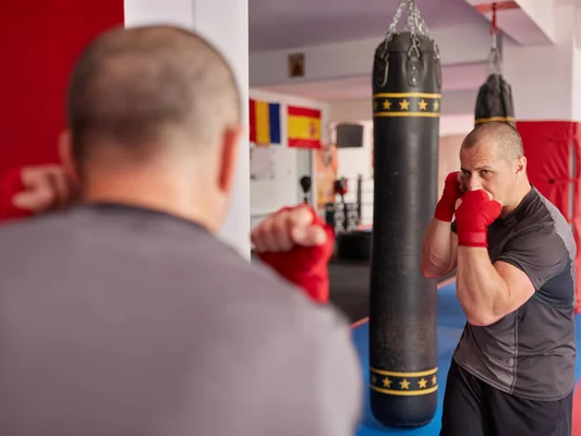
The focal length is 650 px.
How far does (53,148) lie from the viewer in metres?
1.97

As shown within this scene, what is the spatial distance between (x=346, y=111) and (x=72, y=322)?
13.8 metres

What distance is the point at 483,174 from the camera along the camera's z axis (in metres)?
2.23

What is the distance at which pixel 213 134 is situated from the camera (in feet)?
2.56

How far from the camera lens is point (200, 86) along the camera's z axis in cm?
76

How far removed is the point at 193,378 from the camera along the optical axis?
64 centimetres

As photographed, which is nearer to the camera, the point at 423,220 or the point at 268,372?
the point at 268,372

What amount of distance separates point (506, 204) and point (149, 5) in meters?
1.34

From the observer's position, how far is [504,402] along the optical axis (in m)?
2.12

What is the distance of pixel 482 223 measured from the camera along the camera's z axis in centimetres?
207

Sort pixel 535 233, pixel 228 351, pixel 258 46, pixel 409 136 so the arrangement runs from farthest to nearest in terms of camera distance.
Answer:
pixel 258 46, pixel 409 136, pixel 535 233, pixel 228 351

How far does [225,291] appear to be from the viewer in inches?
26.7

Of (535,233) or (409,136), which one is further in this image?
(409,136)

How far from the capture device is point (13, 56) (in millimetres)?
2051

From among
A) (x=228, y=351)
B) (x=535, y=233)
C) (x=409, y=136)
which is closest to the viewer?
(x=228, y=351)

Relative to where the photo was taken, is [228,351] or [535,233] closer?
[228,351]

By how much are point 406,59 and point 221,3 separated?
136 centimetres

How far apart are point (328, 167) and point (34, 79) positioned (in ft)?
41.5

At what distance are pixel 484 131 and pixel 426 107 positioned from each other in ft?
3.77

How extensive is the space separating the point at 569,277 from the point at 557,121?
3856 mm

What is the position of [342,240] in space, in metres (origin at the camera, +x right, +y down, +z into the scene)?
(0.82, 0.35, 10.16)

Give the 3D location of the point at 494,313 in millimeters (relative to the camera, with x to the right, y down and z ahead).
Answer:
(633, 296, 2003)

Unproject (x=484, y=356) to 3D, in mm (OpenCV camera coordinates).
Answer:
(658, 471, 2188)
